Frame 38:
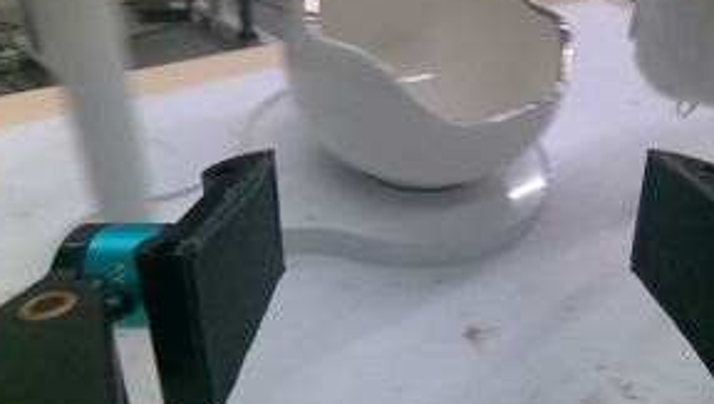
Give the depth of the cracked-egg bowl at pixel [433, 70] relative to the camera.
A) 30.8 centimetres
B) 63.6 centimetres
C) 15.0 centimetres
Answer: A) 30.8 centimetres
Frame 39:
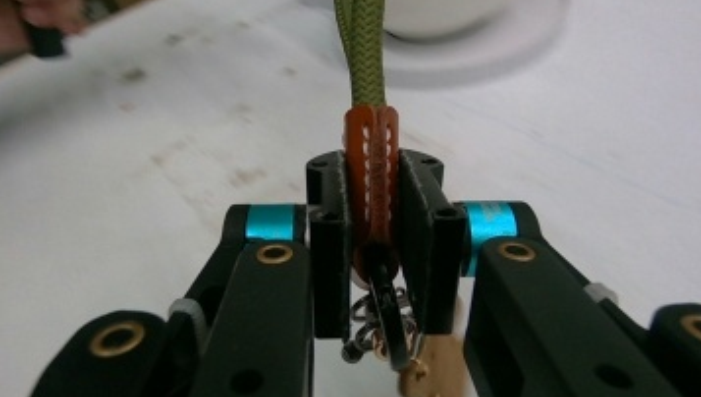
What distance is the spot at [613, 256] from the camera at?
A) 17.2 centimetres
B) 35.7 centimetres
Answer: A) 17.2 centimetres
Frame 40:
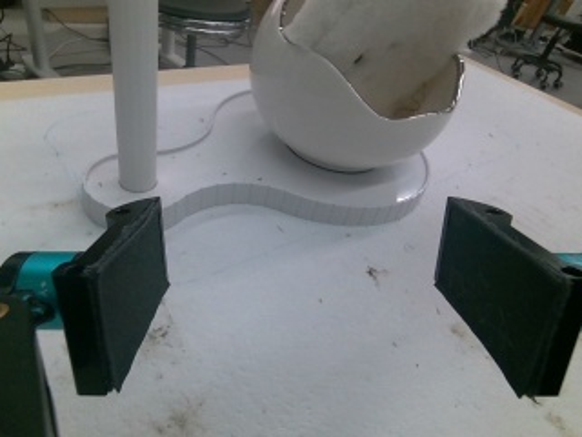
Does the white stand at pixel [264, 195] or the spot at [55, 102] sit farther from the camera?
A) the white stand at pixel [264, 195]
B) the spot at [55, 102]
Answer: B) the spot at [55, 102]
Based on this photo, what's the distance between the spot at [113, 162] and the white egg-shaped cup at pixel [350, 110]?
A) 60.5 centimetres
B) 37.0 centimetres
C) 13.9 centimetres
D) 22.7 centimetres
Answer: C) 13.9 centimetres
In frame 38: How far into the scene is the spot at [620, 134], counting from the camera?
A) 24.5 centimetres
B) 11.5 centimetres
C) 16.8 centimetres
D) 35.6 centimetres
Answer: D) 35.6 centimetres
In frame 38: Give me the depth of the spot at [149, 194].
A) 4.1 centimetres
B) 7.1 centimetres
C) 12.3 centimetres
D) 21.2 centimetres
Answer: D) 21.2 centimetres
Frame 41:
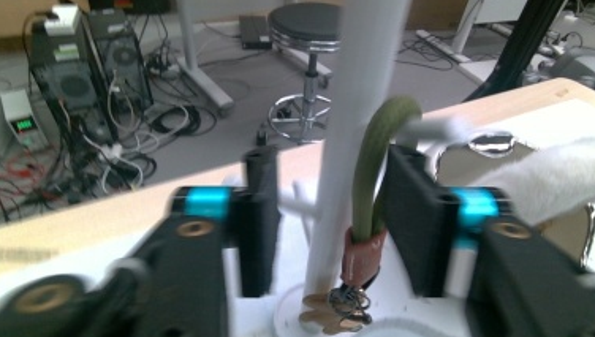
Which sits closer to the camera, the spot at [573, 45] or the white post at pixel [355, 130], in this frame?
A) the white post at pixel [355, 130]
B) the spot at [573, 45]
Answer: A) the white post at pixel [355, 130]
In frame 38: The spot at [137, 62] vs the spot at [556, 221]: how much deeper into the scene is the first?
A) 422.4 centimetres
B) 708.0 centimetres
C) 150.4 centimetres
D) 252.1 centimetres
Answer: C) 150.4 centimetres
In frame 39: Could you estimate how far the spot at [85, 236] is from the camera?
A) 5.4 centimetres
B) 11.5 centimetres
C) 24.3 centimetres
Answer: C) 24.3 centimetres
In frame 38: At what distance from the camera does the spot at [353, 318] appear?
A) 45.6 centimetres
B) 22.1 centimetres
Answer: B) 22.1 centimetres
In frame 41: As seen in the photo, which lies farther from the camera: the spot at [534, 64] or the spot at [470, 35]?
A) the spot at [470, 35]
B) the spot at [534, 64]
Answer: A) the spot at [470, 35]
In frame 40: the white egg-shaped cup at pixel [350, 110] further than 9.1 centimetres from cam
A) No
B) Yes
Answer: B) Yes
